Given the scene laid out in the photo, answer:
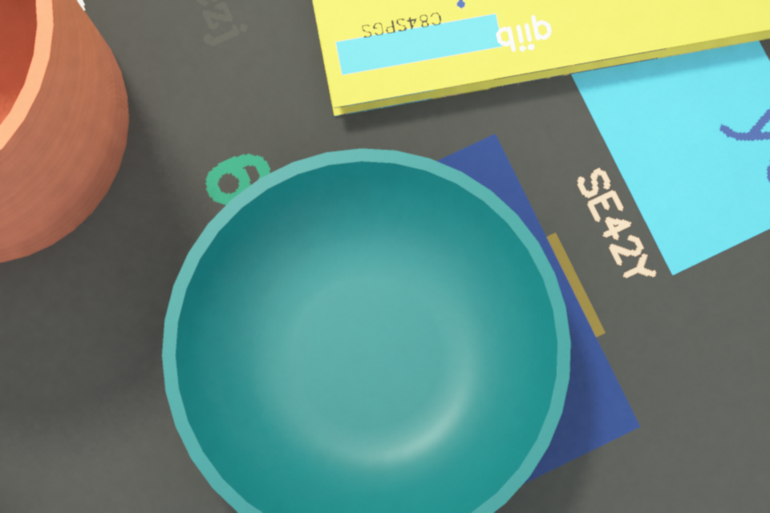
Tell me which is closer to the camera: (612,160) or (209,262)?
(209,262)

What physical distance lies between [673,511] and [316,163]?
0.12 m

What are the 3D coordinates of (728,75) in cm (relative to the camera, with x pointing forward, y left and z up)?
(30.7, -8.9, 4.7)

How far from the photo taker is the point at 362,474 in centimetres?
28.6

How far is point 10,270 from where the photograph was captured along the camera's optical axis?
296 mm

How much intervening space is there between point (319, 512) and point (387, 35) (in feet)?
0.39

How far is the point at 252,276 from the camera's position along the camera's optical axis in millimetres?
288

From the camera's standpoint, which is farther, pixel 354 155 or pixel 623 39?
pixel 623 39

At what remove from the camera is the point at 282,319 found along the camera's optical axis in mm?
293

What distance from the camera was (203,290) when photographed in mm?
277

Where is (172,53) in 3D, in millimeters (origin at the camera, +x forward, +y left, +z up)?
(304, 55, 52)

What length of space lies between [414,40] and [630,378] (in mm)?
100

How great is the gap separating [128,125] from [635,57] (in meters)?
0.13

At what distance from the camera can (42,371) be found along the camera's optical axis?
0.29m

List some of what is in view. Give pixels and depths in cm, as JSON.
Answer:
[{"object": "bowl", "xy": [366, 341], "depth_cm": 29.3}]

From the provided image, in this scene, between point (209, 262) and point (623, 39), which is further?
point (623, 39)

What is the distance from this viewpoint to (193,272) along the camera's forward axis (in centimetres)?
27.2

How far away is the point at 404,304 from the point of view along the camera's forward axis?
294mm
